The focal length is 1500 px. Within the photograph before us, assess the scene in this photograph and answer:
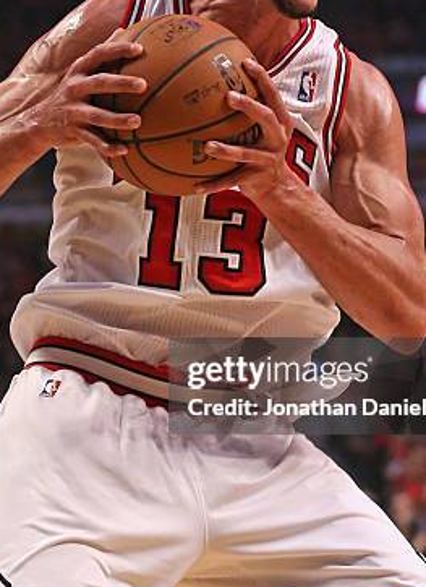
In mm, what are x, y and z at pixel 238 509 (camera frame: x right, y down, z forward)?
(50, 415, 2904)

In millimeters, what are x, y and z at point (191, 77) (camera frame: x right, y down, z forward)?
(-37, -380, 2617)

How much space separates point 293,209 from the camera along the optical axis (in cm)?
269

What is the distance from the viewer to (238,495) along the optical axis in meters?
2.92

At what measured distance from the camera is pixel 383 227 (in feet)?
9.84

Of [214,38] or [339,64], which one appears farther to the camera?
[339,64]

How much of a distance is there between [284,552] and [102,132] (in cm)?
89

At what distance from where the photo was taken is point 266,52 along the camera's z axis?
3178 millimetres

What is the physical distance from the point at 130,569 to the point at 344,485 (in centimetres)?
49

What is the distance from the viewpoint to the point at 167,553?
9.26 feet

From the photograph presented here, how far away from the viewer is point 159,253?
9.87ft

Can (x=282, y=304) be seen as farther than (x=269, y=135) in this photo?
Yes

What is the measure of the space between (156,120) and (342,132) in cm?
65

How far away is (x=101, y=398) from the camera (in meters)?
2.95

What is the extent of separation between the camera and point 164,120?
103 inches

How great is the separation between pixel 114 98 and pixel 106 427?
660mm

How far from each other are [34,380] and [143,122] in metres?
0.64

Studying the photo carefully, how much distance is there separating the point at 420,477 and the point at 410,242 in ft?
25.4

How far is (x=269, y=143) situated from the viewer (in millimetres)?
2602

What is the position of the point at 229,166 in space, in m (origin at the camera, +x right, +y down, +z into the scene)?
(0.03, -0.22, 2.63)
